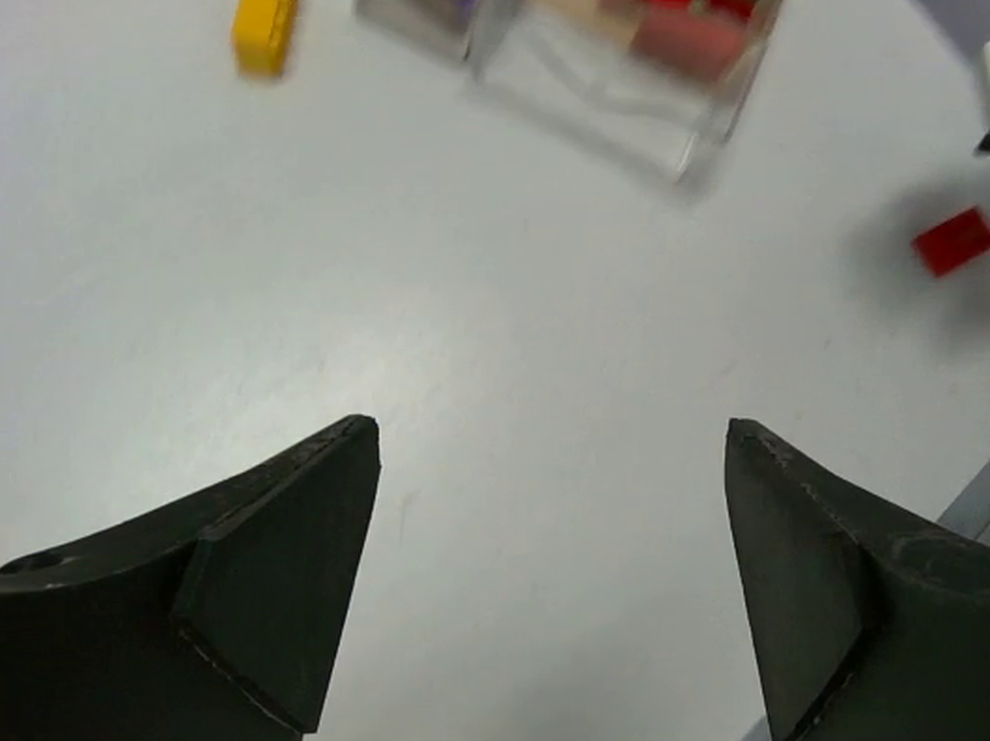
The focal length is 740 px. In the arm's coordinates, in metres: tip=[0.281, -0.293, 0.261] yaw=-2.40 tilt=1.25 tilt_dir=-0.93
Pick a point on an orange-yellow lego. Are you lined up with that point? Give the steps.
Orange-yellow lego: at (262, 27)
Where the gripper would land, going straight down: (424, 545)
Error right in the picture ≈ -0.111 m
Error up in the picture ≈ 0.264 m
Picture right, in the arm's axes = (cos(yaw), sin(yaw)) = (cos(-2.40), sin(-2.40)) = (-0.737, -0.675)
Picture up, in the arm's axes = (-sin(yaw), cos(yaw)) = (0.675, -0.737)
Move = error right × picture right + error up × picture up = -0.111 × (-0.737, -0.675) + 0.264 × (0.675, -0.737) = (0.260, -0.120) m
Goal = tip + move = (0.281, -0.293) + (0.260, -0.120) = (0.541, -0.413) m
Length of the move = √(0.260² + (-0.120)²) = 0.286 m
Lined up (within 0.02 m)? 0.286 ≥ 0.02, so no
